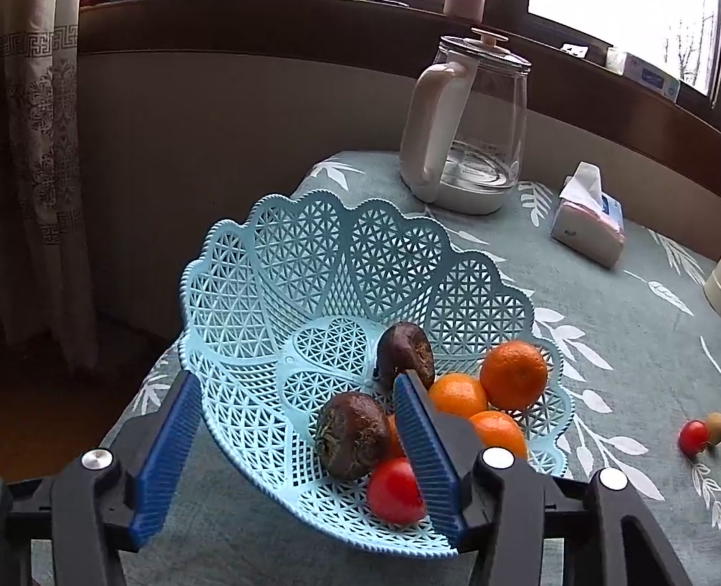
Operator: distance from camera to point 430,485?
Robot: Depth: 0.090 meters.
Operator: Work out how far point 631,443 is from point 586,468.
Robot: I get 0.056 meters.
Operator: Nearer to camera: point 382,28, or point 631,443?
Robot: Point 631,443 is in front.
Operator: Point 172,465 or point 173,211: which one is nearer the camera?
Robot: Point 172,465, I think.
